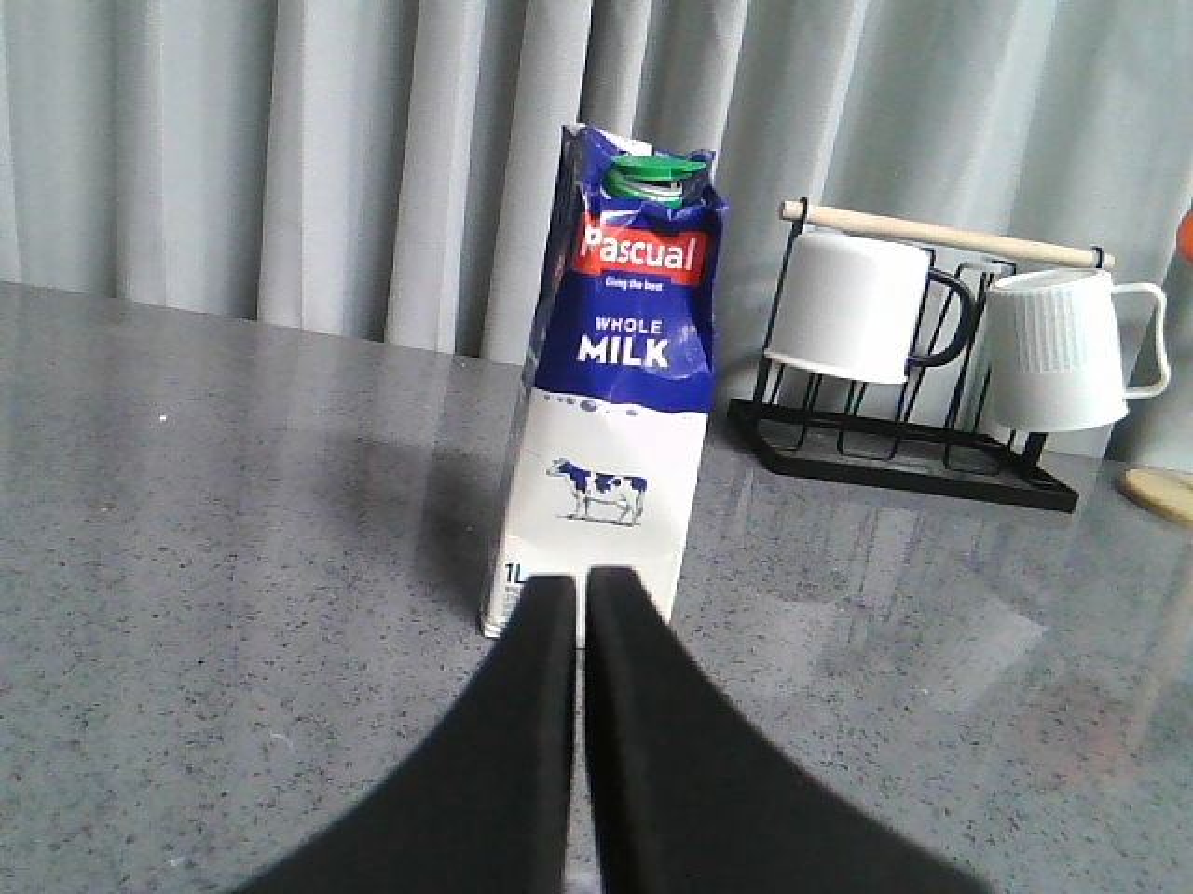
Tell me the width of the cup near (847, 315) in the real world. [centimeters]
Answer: 8.9
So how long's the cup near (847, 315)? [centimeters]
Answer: 13.1
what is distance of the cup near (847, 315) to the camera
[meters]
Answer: 0.583
